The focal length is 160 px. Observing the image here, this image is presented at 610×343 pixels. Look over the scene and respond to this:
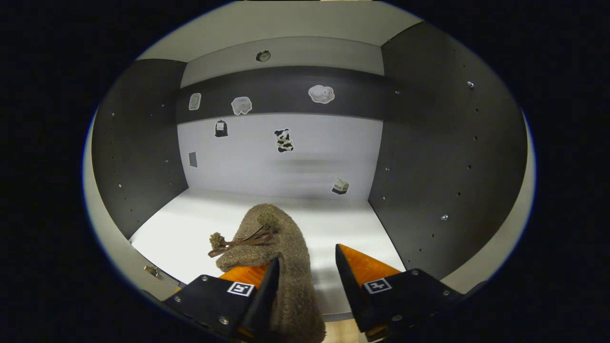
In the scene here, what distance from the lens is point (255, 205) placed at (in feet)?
1.101

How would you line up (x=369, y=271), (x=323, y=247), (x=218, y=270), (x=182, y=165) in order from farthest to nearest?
(x=182, y=165) → (x=323, y=247) → (x=218, y=270) → (x=369, y=271)

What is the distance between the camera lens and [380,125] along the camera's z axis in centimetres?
28.8

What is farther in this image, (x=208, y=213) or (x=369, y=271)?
(x=208, y=213)

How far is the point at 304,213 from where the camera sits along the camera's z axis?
319 millimetres

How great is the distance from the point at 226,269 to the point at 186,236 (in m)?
0.189

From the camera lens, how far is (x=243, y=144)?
30.8cm

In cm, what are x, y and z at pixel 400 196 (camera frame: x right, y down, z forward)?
(16.2, 4.3, 22.3)

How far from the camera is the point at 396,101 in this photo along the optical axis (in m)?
0.218

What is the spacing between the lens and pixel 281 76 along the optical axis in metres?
0.244

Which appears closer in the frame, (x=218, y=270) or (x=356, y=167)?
(x=218, y=270)

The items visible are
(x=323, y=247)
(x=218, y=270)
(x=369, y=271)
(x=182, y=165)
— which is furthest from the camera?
(x=182, y=165)

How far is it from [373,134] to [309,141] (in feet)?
0.465

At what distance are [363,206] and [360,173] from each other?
0.093 meters

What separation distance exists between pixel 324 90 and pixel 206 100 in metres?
0.263

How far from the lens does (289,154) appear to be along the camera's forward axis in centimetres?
32.2

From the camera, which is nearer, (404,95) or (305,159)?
(404,95)

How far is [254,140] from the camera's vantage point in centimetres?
30.5

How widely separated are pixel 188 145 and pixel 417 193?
48.8 centimetres

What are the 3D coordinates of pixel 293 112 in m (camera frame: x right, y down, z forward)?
(-0.024, -0.142, 0.281)

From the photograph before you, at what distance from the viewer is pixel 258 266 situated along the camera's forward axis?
101 millimetres

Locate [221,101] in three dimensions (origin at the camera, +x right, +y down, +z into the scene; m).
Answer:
(-0.185, -0.182, 0.258)

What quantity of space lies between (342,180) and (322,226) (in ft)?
0.438
